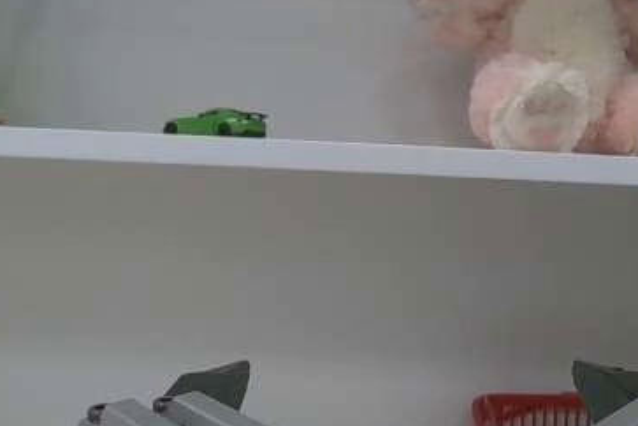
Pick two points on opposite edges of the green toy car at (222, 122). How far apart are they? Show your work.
Physical size: about 7.5 cm
Edges: (169, 120), (266, 124)
Apparent size = sqrt((266 - 169)^2 + (124 - 120)^2) = 97 px
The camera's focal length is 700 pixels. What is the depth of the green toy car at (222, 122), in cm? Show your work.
Distance from the camera = focal length * physical size / apparent size = 700 * 7.5 / 97 = 54.1 cm
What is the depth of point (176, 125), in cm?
52.1
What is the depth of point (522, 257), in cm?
68.4
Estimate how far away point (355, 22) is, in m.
0.660
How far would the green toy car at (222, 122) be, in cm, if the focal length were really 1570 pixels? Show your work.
Distance from the camera = focal length * physical size / apparent size = 1570 * 7.5 / 97 = 121.4 cm
